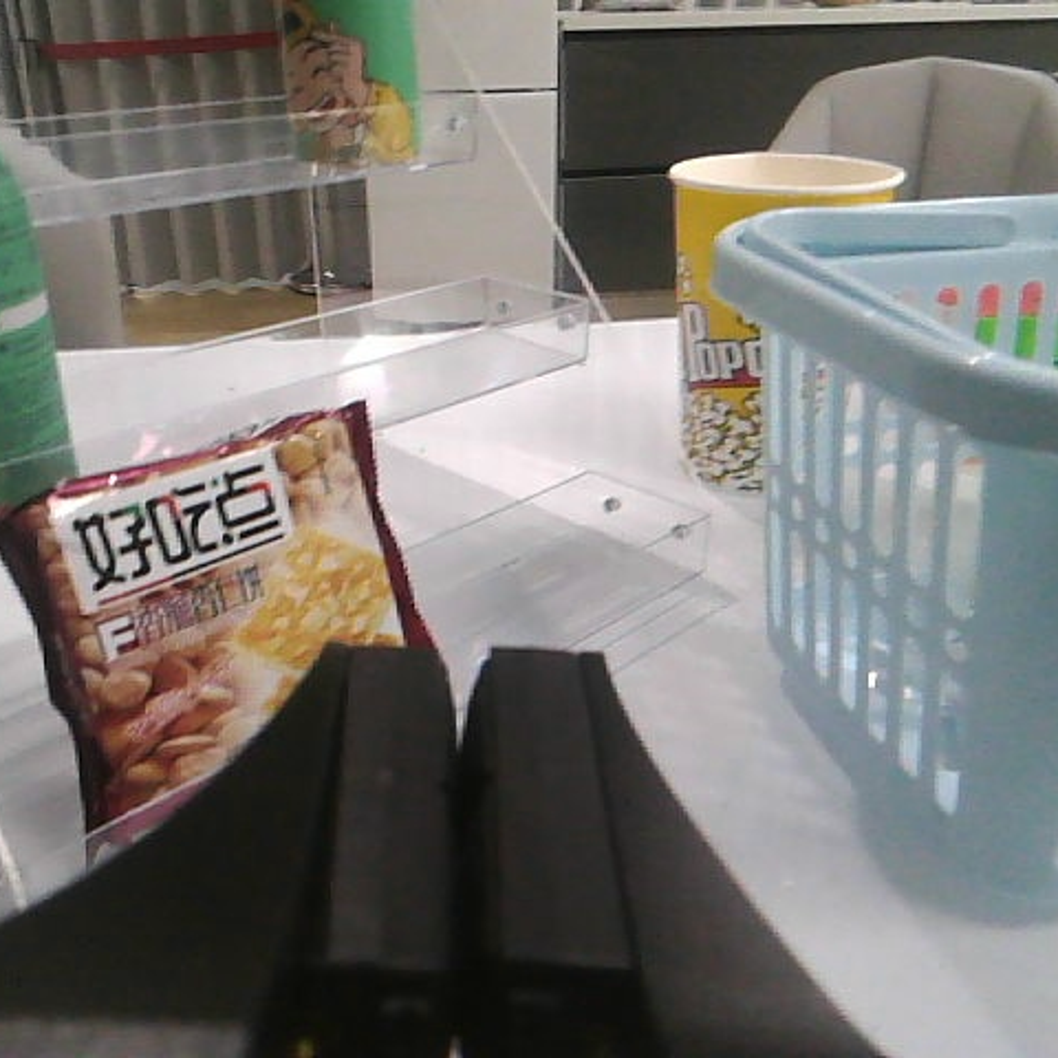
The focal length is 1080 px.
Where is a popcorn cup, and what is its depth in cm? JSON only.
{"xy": [719, 188], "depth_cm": 57.3}
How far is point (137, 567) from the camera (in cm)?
35.1
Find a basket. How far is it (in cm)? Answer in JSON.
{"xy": [970, 419], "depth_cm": 25.8}
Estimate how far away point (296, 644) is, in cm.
39.0
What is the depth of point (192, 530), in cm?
36.4
